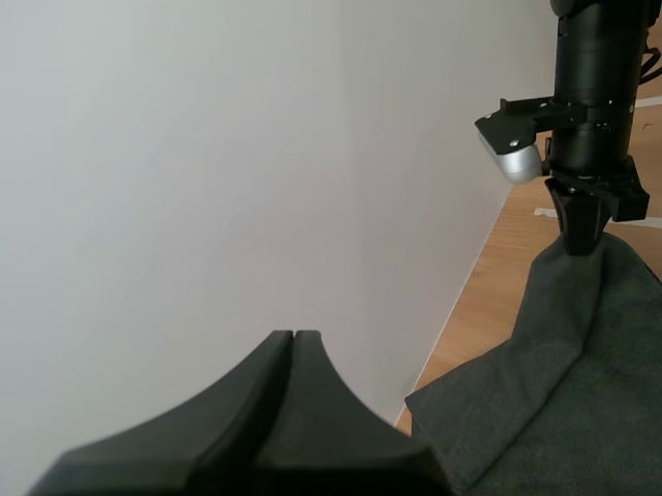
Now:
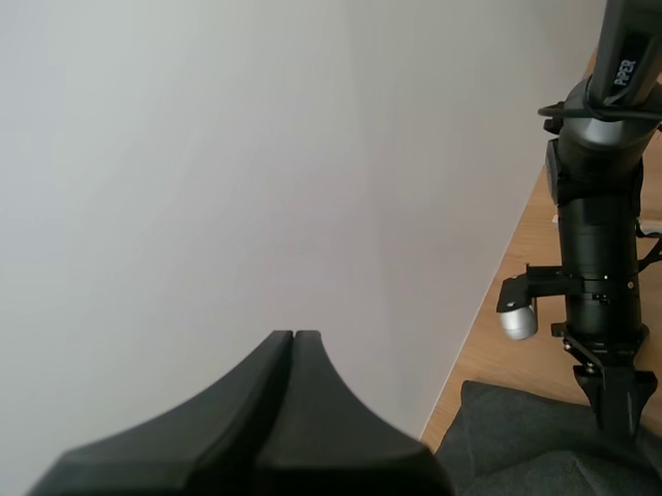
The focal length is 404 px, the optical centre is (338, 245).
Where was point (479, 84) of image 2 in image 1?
[468, 70]
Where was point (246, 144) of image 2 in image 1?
[225, 115]
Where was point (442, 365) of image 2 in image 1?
[418, 356]
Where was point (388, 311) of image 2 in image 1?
[366, 300]
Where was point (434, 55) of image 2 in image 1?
[425, 36]
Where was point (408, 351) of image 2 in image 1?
[384, 342]
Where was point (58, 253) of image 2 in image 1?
[5, 224]
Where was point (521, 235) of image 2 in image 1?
[502, 227]
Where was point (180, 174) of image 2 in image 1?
[150, 143]
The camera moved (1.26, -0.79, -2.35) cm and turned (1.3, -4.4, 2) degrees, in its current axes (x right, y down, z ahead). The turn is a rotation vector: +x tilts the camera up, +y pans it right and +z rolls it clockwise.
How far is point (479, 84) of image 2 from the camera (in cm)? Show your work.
In image 1: (468, 70)
Lens distortion: small
Without the rotation = (468, 70) rotated by (-1.3, 4.4, -2) degrees = (495, 71)
Parallax in x = 495 − 479 = 16 px
Pixels from centre = 495 − 338 = 157 px
Depth = (focal length × move right − pixels from centre × move ahead) / parallax = (404 × 1.26 − 157 × (-2.35)) / 16 = (509.04 − (-368.95)) / 16 = 877.99 / 16 = 54.9 cm
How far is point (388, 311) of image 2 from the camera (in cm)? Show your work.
In image 1: (366, 300)
Lens distortion: small
Without the rotation = (366, 300) rotated by (-1.3, 4.4, -2) degrees = (400, 308)
Parallax in x = 400 − 388 = 12 px
Pixels from centre = 400 − 338 = 62 px
Depth = (focal length × move right − pixels from centre × move ahead) / parallax = (404 × 1.26 − 62 × (-2.35)) / 12 = (509.04 − (-145.7)) / 12 = 654.74 / 12 = 54.6 cm
